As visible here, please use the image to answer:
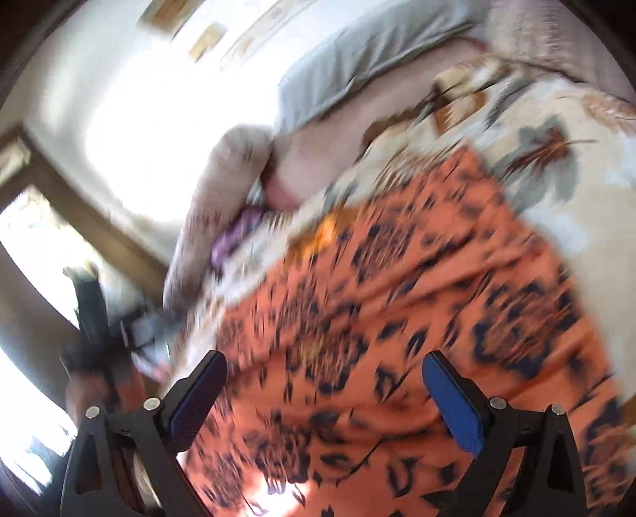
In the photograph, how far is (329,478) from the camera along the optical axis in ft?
0.404

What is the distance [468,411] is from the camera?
0.199 ft

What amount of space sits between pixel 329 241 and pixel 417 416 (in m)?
0.258

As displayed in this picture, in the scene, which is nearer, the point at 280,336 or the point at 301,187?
the point at 280,336

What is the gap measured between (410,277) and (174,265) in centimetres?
73.1

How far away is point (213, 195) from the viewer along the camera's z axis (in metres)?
0.526

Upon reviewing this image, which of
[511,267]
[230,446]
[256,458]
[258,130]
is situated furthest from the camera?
[258,130]

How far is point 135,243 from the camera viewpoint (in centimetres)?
105.2

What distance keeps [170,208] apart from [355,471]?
130.1cm

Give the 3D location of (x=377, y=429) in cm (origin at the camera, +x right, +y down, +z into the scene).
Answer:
(3.3, 8.9, 12.4)

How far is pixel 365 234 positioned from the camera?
0.918ft

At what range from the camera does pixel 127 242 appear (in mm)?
1015

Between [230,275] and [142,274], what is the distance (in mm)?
772

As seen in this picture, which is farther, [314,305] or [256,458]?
[314,305]

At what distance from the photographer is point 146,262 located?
1.079 meters

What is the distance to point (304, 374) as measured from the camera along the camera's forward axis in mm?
228

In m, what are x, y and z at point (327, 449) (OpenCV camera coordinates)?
(0.003, 0.117, 0.139)

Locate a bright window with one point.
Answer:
[24,255]
